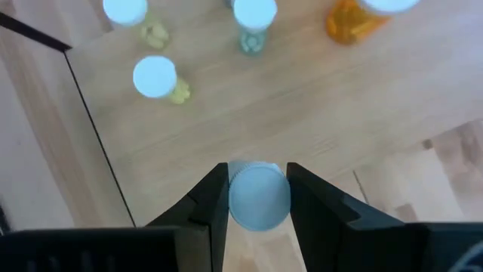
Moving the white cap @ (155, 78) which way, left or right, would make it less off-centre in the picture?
right
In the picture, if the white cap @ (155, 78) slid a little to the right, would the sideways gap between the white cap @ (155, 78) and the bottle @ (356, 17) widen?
no
